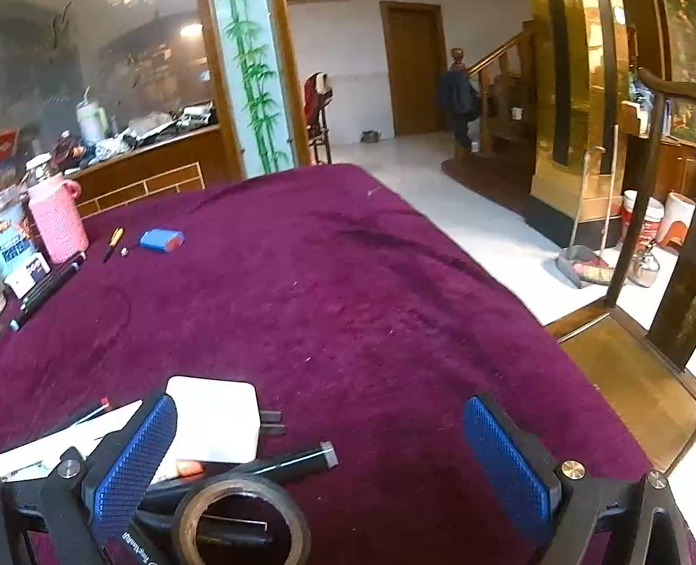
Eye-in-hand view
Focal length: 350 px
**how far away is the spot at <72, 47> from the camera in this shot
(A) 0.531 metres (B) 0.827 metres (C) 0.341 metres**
B

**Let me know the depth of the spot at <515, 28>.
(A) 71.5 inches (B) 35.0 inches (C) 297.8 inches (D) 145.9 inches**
D

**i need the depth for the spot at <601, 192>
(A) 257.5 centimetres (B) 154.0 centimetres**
B

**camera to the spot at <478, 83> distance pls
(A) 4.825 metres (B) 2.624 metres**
B

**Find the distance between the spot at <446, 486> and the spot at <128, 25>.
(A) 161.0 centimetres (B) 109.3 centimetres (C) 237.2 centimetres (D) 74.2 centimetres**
A

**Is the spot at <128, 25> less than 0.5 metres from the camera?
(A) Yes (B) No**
B

